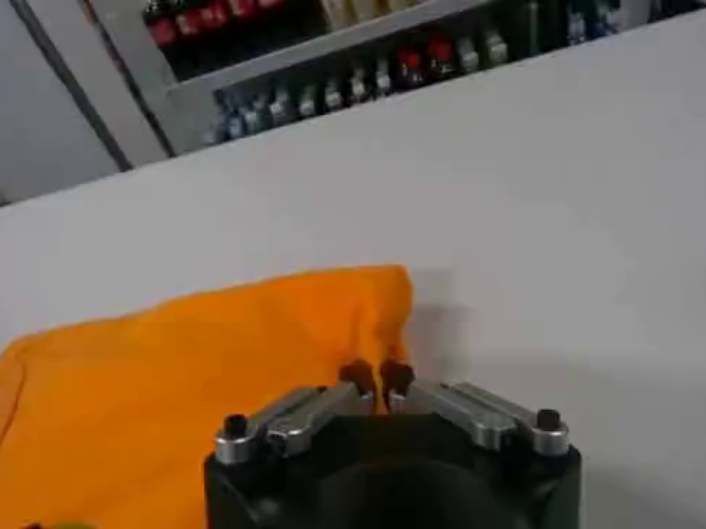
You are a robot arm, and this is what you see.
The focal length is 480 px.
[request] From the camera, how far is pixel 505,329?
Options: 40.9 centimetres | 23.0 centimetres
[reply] 23.0 centimetres
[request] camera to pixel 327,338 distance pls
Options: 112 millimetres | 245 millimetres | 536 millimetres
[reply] 245 millimetres
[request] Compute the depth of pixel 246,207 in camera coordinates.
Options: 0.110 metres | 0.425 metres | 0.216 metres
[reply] 0.425 metres
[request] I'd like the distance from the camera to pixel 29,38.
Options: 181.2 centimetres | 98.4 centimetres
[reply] 181.2 centimetres
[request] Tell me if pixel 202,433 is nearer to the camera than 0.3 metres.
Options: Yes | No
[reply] Yes
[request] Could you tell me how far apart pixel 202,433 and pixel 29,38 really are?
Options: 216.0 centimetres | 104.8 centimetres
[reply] 216.0 centimetres
